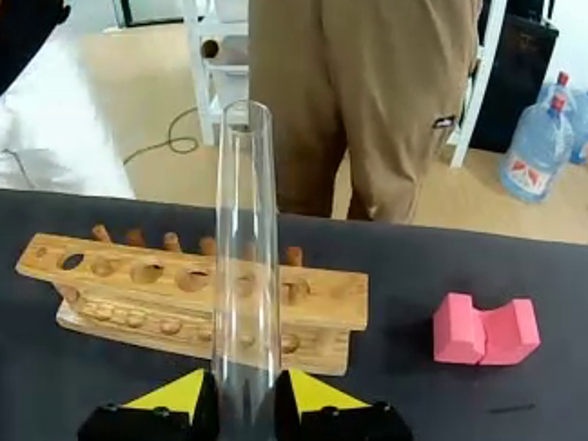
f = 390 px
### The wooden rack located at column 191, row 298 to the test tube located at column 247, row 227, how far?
approximately 0.113 m

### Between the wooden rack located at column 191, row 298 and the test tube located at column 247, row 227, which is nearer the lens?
the test tube

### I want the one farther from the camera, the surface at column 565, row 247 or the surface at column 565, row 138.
the surface at column 565, row 138

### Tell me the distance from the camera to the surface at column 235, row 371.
approximately 0.098 m

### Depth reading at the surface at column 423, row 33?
approximately 0.458 m

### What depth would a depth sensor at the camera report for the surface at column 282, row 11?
approximately 0.502 m

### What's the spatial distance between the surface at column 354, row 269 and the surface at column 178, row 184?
approximately 1.318 m

